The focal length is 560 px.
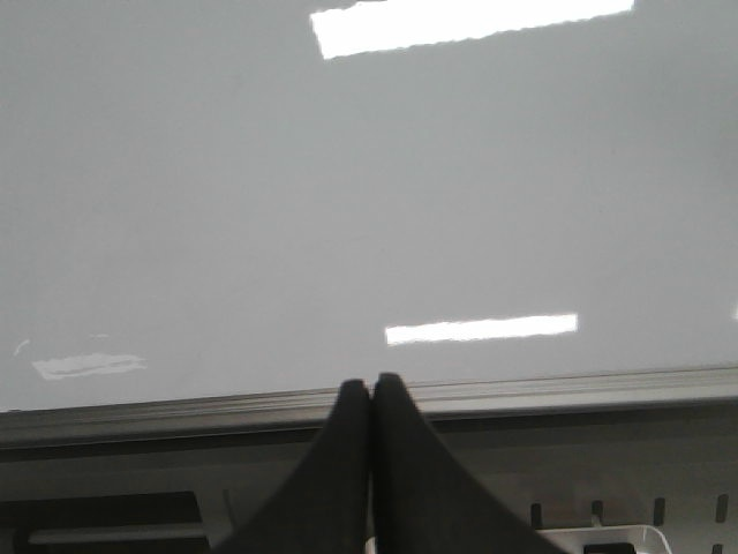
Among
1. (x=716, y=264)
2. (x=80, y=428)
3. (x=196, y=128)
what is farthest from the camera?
(x=196, y=128)

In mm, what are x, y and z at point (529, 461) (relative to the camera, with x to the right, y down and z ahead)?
(98, 123, 357)

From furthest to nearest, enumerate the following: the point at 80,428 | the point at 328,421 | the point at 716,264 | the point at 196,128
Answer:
the point at 196,128 → the point at 80,428 → the point at 716,264 → the point at 328,421

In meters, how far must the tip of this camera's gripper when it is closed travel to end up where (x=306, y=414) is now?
0.215

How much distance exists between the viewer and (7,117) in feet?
1.288

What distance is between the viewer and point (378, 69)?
0.359 metres

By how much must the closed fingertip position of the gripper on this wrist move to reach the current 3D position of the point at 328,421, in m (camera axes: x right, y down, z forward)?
(-0.008, -0.006, -0.023)

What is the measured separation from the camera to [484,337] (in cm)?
32.2

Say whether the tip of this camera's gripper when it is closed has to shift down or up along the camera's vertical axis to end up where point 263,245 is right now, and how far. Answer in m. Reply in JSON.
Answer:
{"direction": "up", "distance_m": 0.044}

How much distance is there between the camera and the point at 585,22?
345 millimetres

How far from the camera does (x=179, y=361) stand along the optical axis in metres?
0.343

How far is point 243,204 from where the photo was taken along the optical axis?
0.355m

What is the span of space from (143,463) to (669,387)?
31.3 centimetres

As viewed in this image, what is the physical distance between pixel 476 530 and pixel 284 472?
0.321 meters

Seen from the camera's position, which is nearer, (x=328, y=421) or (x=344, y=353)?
(x=328, y=421)

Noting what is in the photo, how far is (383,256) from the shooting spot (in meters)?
0.338

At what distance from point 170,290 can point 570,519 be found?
306 mm

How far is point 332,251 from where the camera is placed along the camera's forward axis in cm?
34.2

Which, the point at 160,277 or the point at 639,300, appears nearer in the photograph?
the point at 639,300

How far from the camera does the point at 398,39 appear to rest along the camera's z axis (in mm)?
360

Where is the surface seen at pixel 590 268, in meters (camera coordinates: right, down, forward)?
(0.123, 0.002, 0.321)

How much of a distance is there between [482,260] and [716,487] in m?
0.220

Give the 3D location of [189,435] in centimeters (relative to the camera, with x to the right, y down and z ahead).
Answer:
(-10.8, 10.0, 33.3)

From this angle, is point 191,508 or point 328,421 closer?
point 328,421

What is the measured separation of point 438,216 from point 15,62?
31.8 cm

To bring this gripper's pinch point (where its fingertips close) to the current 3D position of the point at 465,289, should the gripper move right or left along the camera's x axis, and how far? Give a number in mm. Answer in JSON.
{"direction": "right", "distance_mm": 53}

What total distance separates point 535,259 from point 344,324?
0.118 metres
